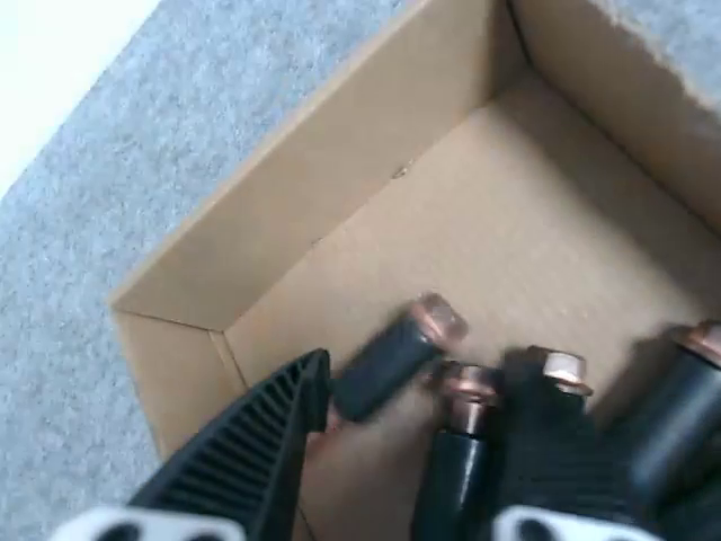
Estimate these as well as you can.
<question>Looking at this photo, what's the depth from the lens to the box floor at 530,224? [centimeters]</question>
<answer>15.7 centimeters.</answer>
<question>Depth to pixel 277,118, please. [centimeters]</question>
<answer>Pixel 277,118 sits about 21.7 centimeters away.</answer>
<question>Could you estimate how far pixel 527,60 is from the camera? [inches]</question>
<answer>Its depth is about 6.6 inches.</answer>
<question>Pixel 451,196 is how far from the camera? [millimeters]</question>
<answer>That's 171 millimeters.</answer>
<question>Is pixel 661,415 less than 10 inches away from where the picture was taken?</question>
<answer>Yes.</answer>
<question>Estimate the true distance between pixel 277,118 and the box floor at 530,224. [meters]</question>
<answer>The distance is about 0.119 meters.</answer>
